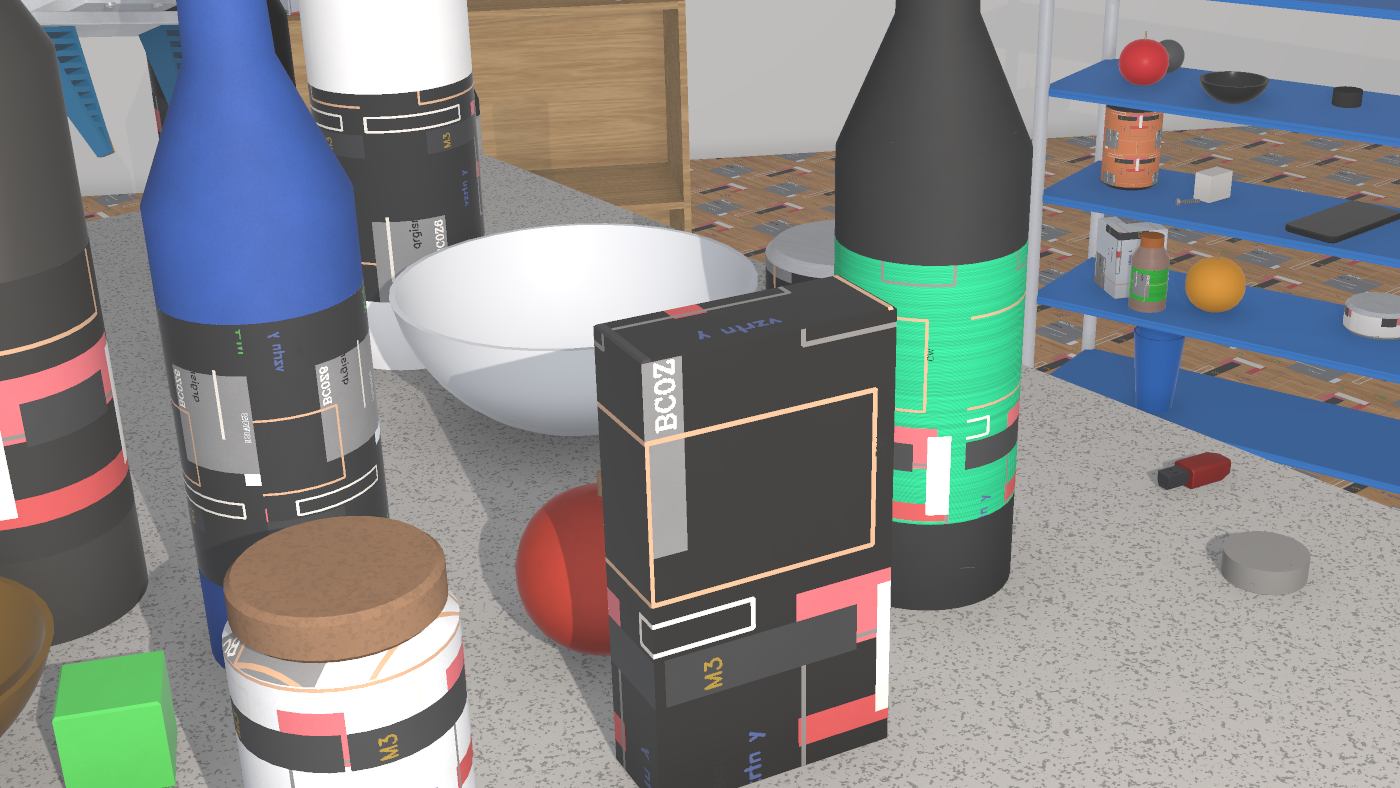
Question: Looking at this photo, what's the depth of the cube near column 116, row 723? Measure in cm.
Answer: 59.9 cm

Question: what is distance of the box near column 748, row 530 to the camera
Measure in cm.
Answer: 56.8 cm

Question: What's the camera depth reading for the jar near column 347, row 659? Measure in cm.
Answer: 49.0 cm

Question: For the log: distance between the jar near column 347, row 659 and the plug near column 1195, row 471? Measure in cm.
Answer: 45.4 cm

Question: Give an estimate of the distance between the box near column 748, row 530 and the cube near column 116, row 723. Measure in cm.
Answer: 23.1 cm

Question: Length of the straight line joining the surface at column 378, row 140 and the surface at column 184, row 649? Measure in cm.
Answer: 31.6 cm

Question: Between the surface at column 870, row 469 and the plug near column 1195, row 471, which is at greater depth?
Answer: the plug near column 1195, row 471

